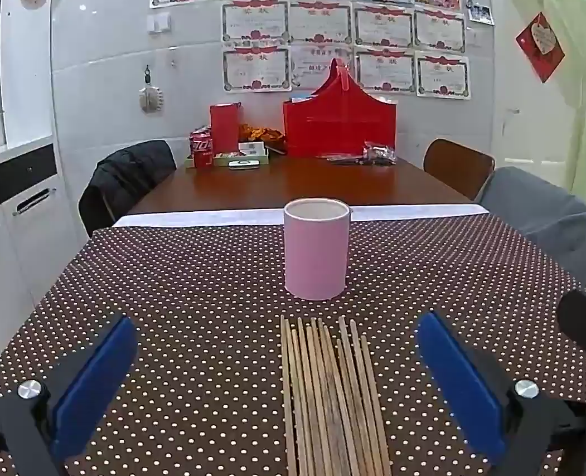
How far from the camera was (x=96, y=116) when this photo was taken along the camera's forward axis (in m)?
1.26

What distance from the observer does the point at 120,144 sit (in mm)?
1328

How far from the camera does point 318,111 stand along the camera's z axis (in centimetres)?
115.7

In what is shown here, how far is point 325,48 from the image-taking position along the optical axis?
123.1 centimetres

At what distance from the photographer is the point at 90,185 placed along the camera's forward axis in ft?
2.47

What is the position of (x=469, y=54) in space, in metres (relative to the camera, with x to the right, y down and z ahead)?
(0.823, -0.819, 1.255)

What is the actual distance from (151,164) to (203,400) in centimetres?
91.3

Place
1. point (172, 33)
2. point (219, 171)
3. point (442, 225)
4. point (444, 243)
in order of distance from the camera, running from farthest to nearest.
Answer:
point (172, 33), point (219, 171), point (442, 225), point (444, 243)

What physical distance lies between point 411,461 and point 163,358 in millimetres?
254

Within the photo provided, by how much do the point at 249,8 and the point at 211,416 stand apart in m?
1.39

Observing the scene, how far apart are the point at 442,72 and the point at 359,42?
399 mm

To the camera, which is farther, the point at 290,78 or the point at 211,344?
the point at 290,78

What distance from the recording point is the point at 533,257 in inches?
19.26

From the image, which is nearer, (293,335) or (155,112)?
(293,335)

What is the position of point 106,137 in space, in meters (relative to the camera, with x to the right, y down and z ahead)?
(-0.821, -0.438, 1.310)

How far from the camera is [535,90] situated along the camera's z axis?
142.6 cm

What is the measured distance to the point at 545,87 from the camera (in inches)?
56.01

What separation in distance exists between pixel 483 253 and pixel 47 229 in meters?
1.58

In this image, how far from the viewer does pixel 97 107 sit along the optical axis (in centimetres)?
124.9

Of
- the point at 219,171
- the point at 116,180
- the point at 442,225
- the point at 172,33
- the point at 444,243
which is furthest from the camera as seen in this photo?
the point at 172,33

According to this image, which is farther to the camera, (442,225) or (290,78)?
(290,78)

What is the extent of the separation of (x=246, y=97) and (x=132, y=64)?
1.696 ft

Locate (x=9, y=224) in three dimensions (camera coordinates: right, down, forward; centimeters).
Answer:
(-107.6, -3.5, 97.6)
